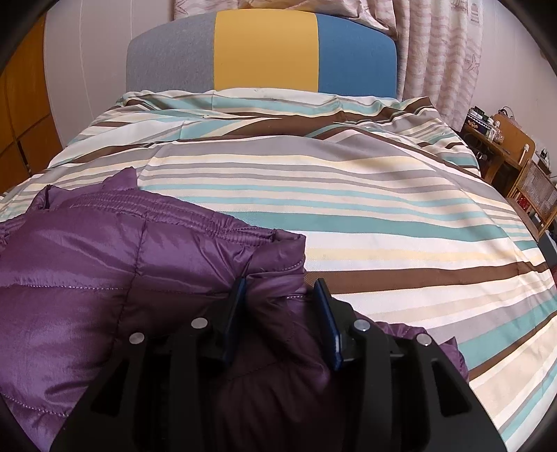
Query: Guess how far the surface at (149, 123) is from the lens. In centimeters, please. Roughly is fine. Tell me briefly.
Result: Seen from the camera, the surface at (149, 123) lies at a depth of 35 centimeters.
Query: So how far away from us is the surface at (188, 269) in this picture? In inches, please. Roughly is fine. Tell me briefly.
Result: Relative to the camera, the surface at (188, 269) sits at a depth of 4 inches.
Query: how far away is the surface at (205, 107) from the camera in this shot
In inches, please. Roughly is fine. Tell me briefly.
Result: The depth of the surface at (205, 107) is 23 inches.
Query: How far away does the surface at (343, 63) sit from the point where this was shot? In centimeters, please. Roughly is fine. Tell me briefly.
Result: The surface at (343, 63) lies at roughly 60 centimeters from the camera.
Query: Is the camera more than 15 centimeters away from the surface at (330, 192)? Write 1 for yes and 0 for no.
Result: 1
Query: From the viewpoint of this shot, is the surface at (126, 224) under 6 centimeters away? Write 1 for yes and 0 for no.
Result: 0
